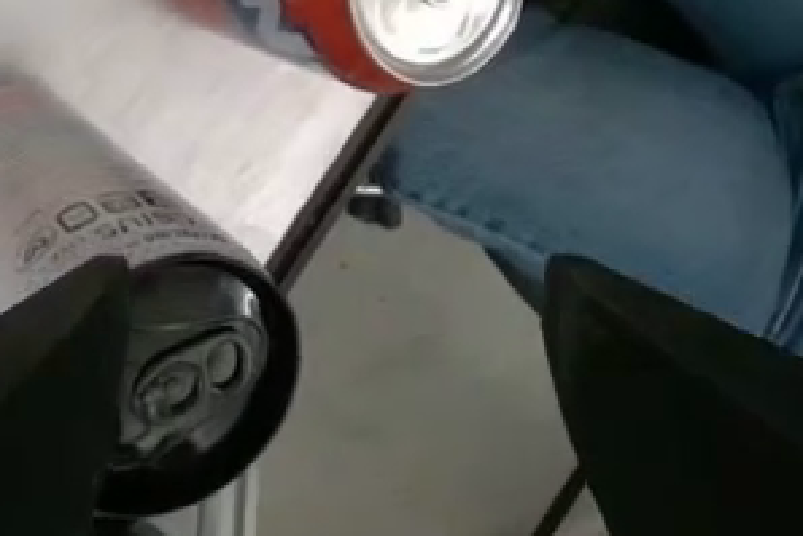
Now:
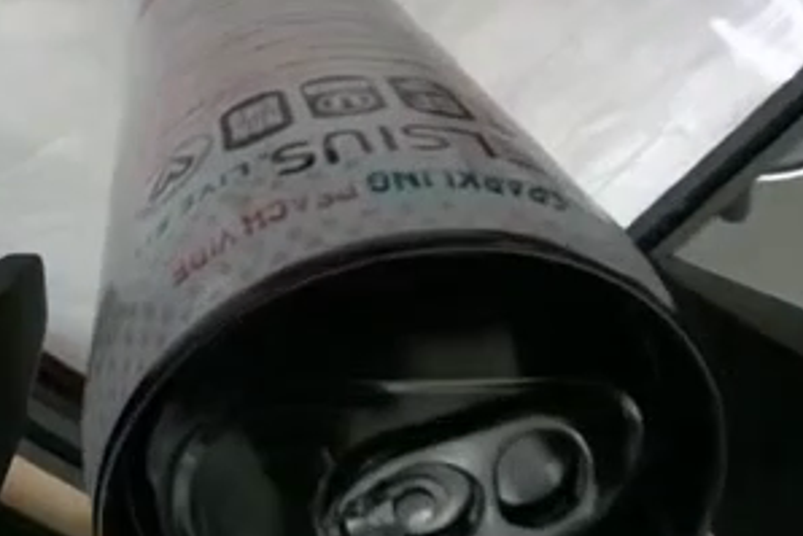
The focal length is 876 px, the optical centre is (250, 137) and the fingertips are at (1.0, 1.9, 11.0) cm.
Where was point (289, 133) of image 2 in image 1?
[99, 221]
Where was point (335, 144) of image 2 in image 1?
[124, 224]
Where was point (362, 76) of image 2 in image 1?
[124, 191]
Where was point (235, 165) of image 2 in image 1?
[76, 238]
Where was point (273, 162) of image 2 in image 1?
[96, 234]
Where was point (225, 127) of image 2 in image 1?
[61, 221]
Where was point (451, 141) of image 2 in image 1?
[174, 218]
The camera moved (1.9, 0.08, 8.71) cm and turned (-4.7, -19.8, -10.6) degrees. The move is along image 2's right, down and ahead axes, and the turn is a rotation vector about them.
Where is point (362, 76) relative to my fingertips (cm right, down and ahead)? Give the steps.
Match in image 1: (124, 191)
Lens distortion: too large to triangulate
Depth by eye ≈ 10.6 cm
Right of the camera = (x − centre x) × depth / focal length = (362 − 250) × 10.6 / 876 = 1.4 cm
Down from the camera = (y − centre y) × depth / focal length = (76 − 137) × 10.6 / 876 = -0.7 cm
From the fingertips = (right, down, depth) − fingertips = (1.4, -0.7, 10.6) − (1.0, 1.9, 11.0) = (0.4, -2.6, -0.4) cm
Between the fingers? no
